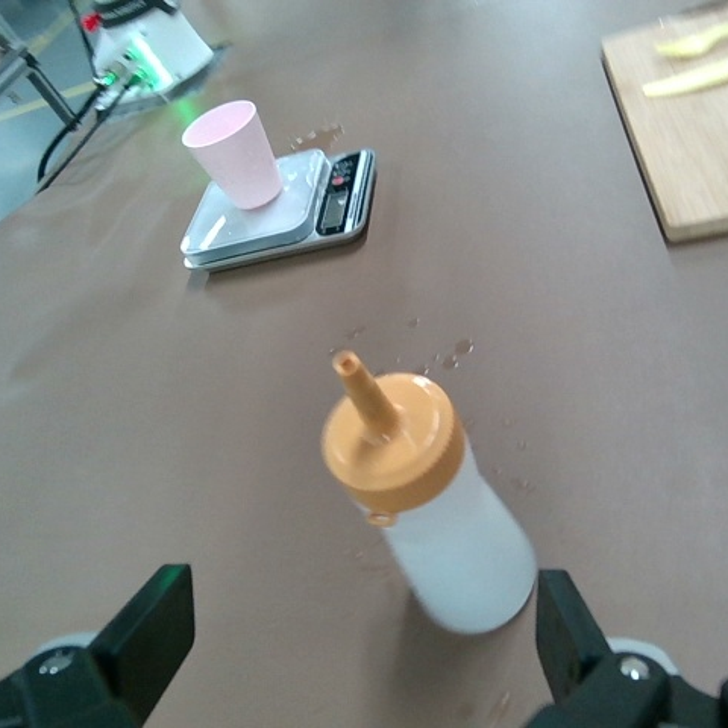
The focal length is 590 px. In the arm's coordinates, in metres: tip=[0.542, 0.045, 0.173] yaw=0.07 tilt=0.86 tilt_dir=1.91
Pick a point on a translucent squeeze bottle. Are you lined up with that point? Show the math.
Translucent squeeze bottle: pixel (393, 443)
Where the gripper would land if lowered straight down: (496, 702)
Gap right in the image ≈ 0.000 m
Gap up in the image ≈ 0.056 m
Image right, in the arm's axes = (cos(yaw), sin(yaw)) = (cos(0.07), sin(0.07)) = (0.998, 0.070)
Image up, in the arm's axes = (-sin(yaw), cos(yaw)) = (-0.070, 0.998)
Move = gap right × image right + gap up × image up = 0.000 × (0.998, 0.070) + 0.056 × (-0.070, 0.998) = (-0.004, 0.056) m
New position = tip + move = (0.542, 0.045) + (-0.004, 0.056) = (0.538, 0.101) m
Distance to move = √((-0.004)² + 0.056²) = 0.056 m
Lined up (within 0.02 m)? 0.056 ≥ 0.02, so no
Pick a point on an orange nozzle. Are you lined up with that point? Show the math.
Orange nozzle: pixel (379, 416)
Where the gripper would land if lowered straight down: (496, 702)
Gap right in the image ≈ -0.002 m
Gap up in the image ≈ 0.063 m
Image right, in the arm's axes = (cos(yaw), sin(yaw)) = (cos(0.07), sin(0.07)) = (0.998, 0.070)
Image up, in the arm's axes = (-sin(yaw), cos(yaw)) = (-0.070, 0.998)
Move = gap right × image right + gap up × image up = -0.002 × (0.998, 0.070) + 0.063 × (-0.070, 0.998) = (-0.006, 0.063) m
New position = tip + move = (0.542, 0.045) + (-0.006, 0.063) = (0.536, 0.108) m
Distance to move = √((-0.006)² + 0.063²) = 0.063 m
Lined up (within 0.02 m)? 0.063 ≥ 0.02, so no
